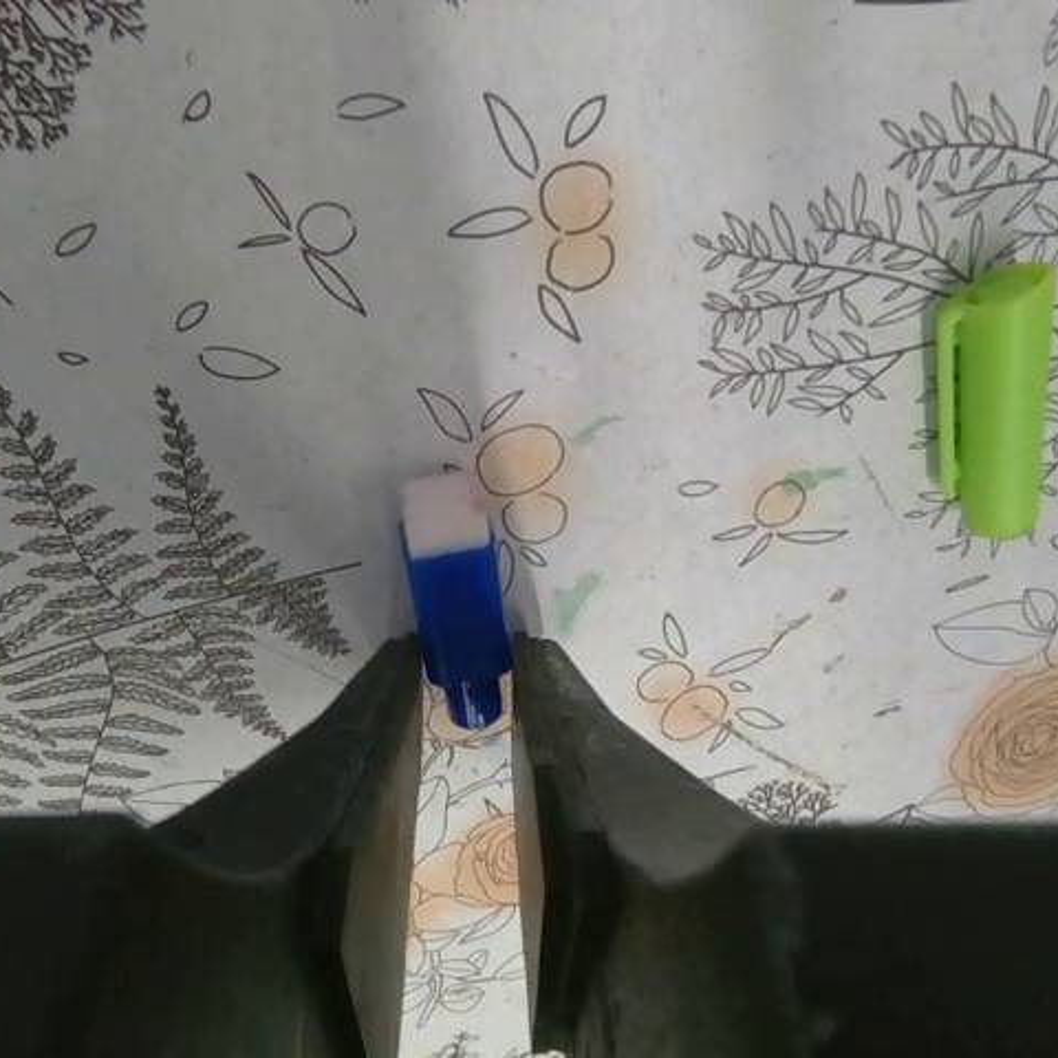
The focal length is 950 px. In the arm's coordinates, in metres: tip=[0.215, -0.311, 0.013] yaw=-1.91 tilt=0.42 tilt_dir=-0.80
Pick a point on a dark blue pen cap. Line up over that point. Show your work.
Dark blue pen cap: at (452, 591)
Where the gripper would land: (475, 658)
Gap right in the picture ≈ -0.005 m
Gap up in the picture ≈ 0.018 m
Picture right, in the arm's axes = (cos(yaw), sin(yaw)) = (cos(-1.91), sin(-1.91)) = (-0.333, -0.943)
Picture up, in the arm's axes = (-sin(yaw), cos(yaw)) = (0.943, -0.333)
Move = gap right × picture right + gap up × picture up = -0.005 × (-0.333, -0.943) + 0.018 × (0.943, -0.333) = (0.019, -0.001) m
Target = tip + move = (0.215, -0.311) + (0.019, -0.001) = (0.234, -0.312) m
Length of the move = √(0.019² + (-0.001)²) = 0.019 m
Already lined up (within 0.02 m)? 0.019 < 0.02, so yes
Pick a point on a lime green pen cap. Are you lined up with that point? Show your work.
Lime green pen cap: at (995, 397)
Where the gripper would land: (475, 658)
Gap right in the picture ≈ 0.074 m
Gap up in the picture ≈ 0.042 m
Picture right, in the arm's axes = (cos(yaw), sin(yaw)) = (cos(-1.91), sin(-1.91)) = (-0.333, -0.943)
Picture up, in the arm's axes = (-sin(yaw), cos(yaw)) = (0.943, -0.333)
Move = gap right × picture right + gap up × picture up = 0.074 × (-0.333, -0.943) + 0.042 × (0.943, -0.333) = (0.015, -0.084) m
Target = tip + move = (0.215, -0.311) + (0.015, -0.084) = (0.230, -0.395) m
Length of the move = √(0.015² + (-0.084)²) = 0.085 m
Lined up (within 0.02 m)? 0.085 ≥ 0.02, so no
